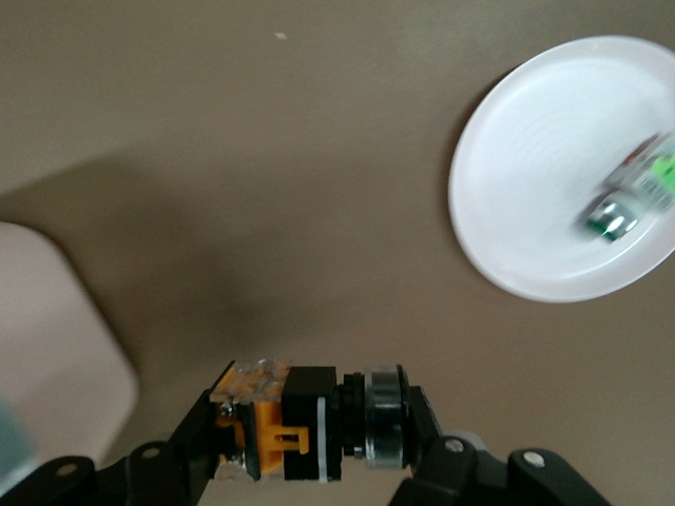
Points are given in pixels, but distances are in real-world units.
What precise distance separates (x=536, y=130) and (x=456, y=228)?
0.089m

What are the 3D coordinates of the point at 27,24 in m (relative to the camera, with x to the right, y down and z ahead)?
(-0.216, -0.160, 0.282)

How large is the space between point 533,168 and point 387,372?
22.5 cm

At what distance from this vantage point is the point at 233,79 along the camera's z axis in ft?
0.949

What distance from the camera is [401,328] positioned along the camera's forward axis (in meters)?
0.343

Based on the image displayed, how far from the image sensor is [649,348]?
1.126ft

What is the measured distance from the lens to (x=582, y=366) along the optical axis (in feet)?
1.148

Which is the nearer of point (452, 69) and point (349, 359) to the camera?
point (452, 69)

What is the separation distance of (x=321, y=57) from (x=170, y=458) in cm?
26.2

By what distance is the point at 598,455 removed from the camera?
377 millimetres

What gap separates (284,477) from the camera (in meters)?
0.127

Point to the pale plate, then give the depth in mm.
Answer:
(528, 168), 298 mm

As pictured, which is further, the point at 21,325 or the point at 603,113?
the point at 603,113

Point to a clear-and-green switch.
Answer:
(630, 198)

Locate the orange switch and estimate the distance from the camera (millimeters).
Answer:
[276, 435], 126 millimeters

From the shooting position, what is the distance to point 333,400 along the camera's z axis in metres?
0.128

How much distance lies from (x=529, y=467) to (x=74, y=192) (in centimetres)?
34.8

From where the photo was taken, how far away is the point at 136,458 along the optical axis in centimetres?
10.8

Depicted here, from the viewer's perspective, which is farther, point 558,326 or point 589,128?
point 558,326

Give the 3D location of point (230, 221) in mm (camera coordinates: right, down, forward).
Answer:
(-86, -26, 320)
